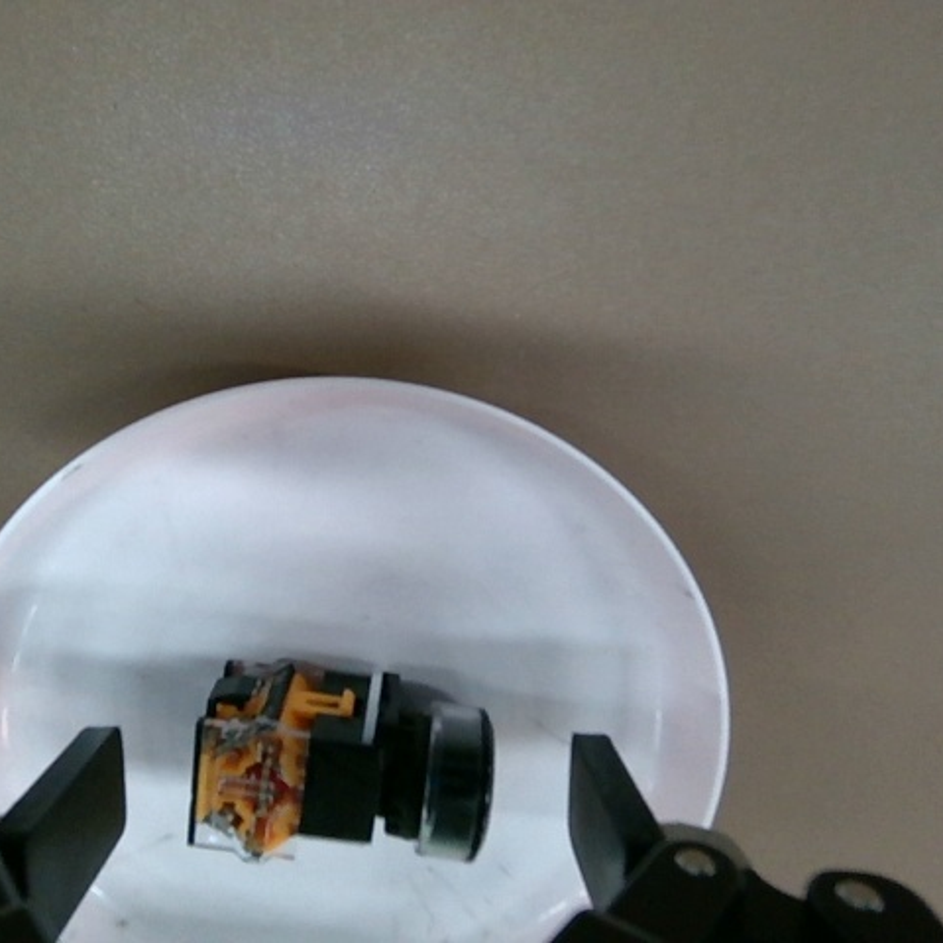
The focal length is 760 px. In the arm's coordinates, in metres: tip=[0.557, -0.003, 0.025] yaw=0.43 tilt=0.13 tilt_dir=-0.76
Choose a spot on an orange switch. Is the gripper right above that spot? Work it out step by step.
Orange switch: at (340, 784)
Where the gripper would land: (353, 748)
Error right in the image ≈ -0.003 m
Error up in the image ≈ -0.009 m
Image right, in the arm's axes = (cos(yaw), sin(yaw)) = (cos(0.43), sin(0.43)) = (0.909, 0.417)
Image up, in the arm's axes = (-sin(yaw), cos(yaw)) = (-0.417, 0.909)
Move = error right · image right + error up · image up = -0.003 · (0.909, 0.417) + (-0.009) · (-0.417, 0.909) = (0.001, -0.009) m
Goal = tip + move = (0.557, -0.003) + (0.001, -0.009) = (0.558, -0.012) m
Distance to move = √(0.001² + (-0.009)²) = 0.009 m
Lined up (within 0.02 m)? 0.009 < 0.02, so yes
